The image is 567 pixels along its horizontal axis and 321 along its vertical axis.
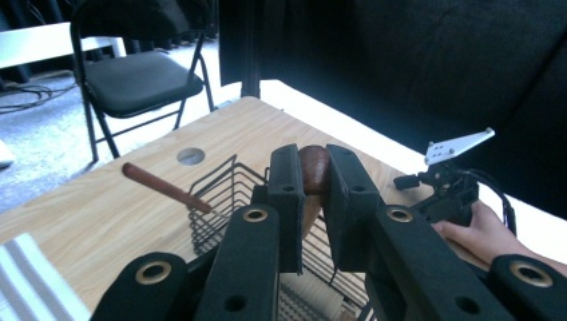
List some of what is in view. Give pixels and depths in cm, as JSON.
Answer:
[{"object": "rounded brown wooden handle", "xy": [314, 171], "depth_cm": 9.8}]

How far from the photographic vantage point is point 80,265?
1.178 feet

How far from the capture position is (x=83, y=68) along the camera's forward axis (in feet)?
2.762

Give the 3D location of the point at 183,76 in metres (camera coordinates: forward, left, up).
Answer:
(1.092, 0.376, 0.317)

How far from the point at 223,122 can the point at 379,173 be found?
33.4 cm

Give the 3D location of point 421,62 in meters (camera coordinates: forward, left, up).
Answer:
(1.172, -0.561, 0.401)

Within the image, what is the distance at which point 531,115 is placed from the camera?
3.300 ft

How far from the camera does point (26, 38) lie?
1384mm

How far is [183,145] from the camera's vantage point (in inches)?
21.74

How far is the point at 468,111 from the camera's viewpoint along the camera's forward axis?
113.0 cm

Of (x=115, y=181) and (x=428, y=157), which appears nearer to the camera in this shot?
(x=428, y=157)

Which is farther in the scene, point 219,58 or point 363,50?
point 219,58

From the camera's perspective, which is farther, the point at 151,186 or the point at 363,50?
the point at 363,50

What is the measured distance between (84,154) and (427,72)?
1.564 metres

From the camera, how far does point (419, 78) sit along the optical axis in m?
1.206

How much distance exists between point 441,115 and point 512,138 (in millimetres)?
257

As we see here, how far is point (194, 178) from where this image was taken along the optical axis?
19.30 inches

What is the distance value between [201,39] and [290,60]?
0.673 metres
